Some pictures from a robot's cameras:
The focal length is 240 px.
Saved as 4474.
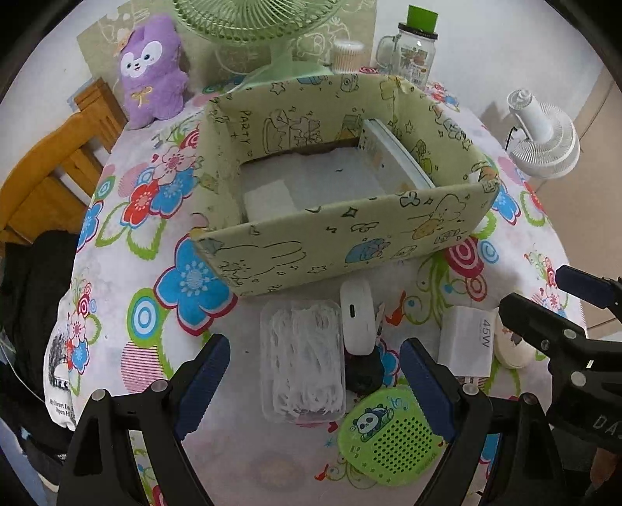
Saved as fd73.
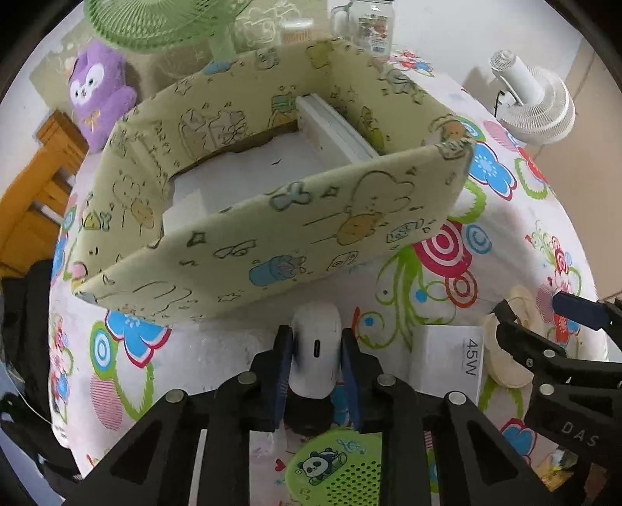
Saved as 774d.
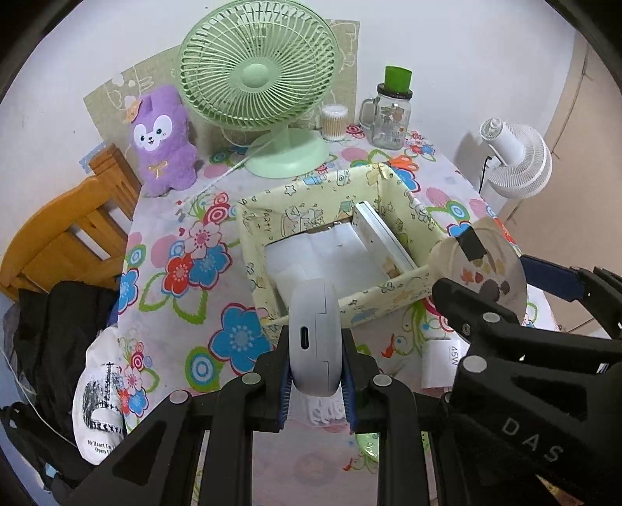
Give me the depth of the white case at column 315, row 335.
~8.7 cm

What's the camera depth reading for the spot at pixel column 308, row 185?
~26.4 cm

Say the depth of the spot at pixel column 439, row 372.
~22.2 cm

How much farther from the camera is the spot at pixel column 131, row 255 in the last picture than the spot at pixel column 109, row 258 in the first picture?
13.9 cm

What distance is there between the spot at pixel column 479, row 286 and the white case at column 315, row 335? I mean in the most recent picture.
~9.6 cm

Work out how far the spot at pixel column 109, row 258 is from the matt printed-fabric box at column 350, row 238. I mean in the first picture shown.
~27.3 cm

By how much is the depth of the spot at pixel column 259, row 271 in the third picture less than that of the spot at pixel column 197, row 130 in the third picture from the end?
6.4 cm

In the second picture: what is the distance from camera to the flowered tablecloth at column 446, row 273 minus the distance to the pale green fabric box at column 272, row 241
~7.2 cm

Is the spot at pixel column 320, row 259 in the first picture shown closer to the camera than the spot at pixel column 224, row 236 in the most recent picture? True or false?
true

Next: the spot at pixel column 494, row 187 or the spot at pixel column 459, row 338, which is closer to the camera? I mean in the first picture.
the spot at pixel column 494, row 187

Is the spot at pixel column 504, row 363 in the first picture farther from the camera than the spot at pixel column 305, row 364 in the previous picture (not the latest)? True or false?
true

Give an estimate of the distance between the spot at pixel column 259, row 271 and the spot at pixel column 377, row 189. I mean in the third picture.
~19.5 cm

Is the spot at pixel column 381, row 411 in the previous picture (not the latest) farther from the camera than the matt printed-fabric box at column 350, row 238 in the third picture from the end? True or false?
false

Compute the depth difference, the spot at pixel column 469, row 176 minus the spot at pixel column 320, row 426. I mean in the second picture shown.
~5.6 cm

